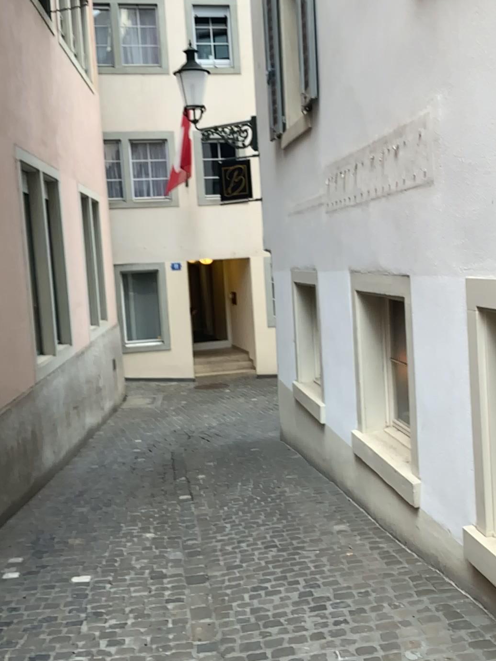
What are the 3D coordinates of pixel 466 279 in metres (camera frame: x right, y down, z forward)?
(0.93, -0.22, 3.24)

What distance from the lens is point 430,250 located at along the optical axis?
3775 millimetres

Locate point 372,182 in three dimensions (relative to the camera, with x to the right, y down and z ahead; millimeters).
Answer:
(758, -900, 4605)

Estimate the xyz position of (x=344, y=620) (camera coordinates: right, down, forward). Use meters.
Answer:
(0.44, 1.31, 3.49)

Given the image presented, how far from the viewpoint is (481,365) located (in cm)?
337

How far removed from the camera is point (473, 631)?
3.22 meters

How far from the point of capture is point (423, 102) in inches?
147

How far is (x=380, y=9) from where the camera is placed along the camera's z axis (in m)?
4.09

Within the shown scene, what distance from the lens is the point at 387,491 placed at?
15.5 ft

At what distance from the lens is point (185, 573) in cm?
436

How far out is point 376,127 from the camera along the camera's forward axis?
14.4ft

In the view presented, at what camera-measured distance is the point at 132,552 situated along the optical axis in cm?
484
